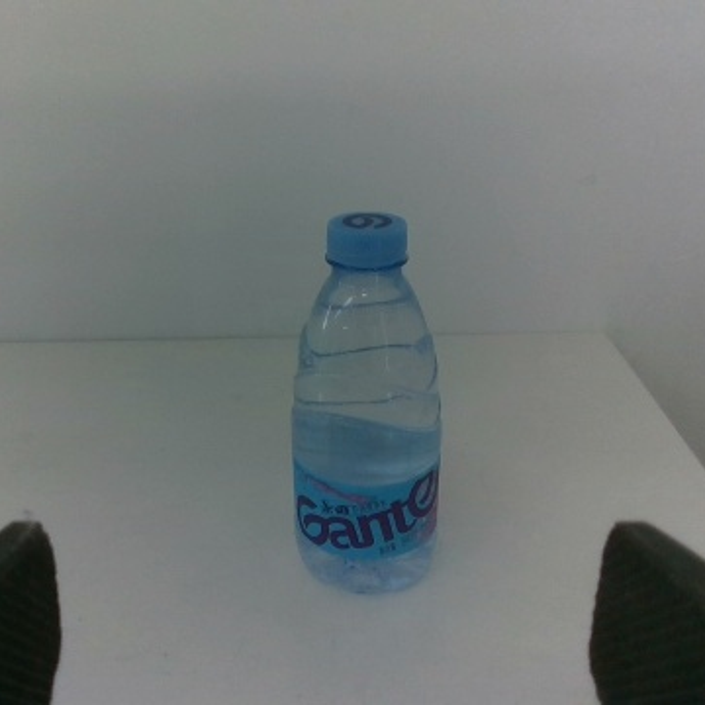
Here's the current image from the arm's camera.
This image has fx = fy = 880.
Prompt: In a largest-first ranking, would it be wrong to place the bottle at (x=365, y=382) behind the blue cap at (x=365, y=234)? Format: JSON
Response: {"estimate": "yes"}

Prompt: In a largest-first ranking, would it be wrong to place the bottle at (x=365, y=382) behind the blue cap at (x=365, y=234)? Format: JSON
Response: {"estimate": "yes"}

